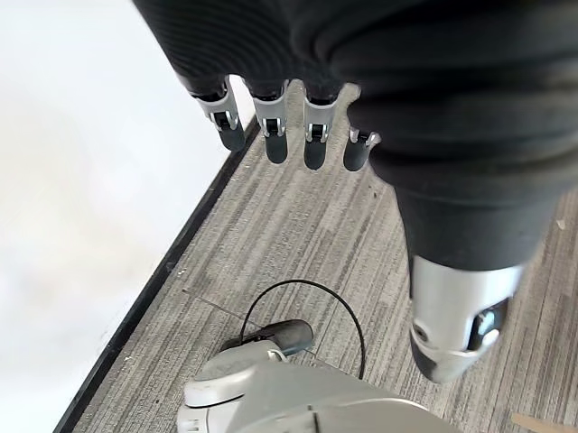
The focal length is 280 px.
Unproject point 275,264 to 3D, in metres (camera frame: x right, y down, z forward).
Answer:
(-0.046, 0.074, 0.635)

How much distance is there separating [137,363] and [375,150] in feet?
2.122

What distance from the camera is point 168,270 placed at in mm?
605

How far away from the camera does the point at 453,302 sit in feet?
0.235

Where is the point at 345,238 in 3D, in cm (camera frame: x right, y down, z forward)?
(11.8, 1.6, 67.1)

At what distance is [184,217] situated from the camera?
22.83 inches

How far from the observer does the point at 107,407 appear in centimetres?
52.4

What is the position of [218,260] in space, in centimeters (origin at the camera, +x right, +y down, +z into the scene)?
(-17.0, 6.2, 62.2)

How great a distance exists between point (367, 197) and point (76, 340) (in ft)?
2.097

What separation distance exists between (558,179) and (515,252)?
18 millimetres

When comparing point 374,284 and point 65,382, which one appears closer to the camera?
point 65,382

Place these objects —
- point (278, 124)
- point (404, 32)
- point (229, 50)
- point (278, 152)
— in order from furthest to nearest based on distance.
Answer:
1. point (278, 152)
2. point (278, 124)
3. point (229, 50)
4. point (404, 32)

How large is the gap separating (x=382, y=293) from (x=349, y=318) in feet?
0.321

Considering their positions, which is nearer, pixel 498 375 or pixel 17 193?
pixel 17 193

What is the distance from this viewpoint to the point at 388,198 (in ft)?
2.337

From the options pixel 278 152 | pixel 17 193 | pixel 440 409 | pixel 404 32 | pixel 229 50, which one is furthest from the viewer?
pixel 440 409

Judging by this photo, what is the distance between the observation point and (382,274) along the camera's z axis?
2.165ft

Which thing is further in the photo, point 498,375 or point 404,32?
point 498,375

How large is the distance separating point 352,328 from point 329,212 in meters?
0.269

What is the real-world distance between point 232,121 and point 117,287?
46.5cm

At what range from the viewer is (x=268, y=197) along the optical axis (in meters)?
0.670

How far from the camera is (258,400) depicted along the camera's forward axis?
222mm

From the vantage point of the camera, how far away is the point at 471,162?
5.0 cm
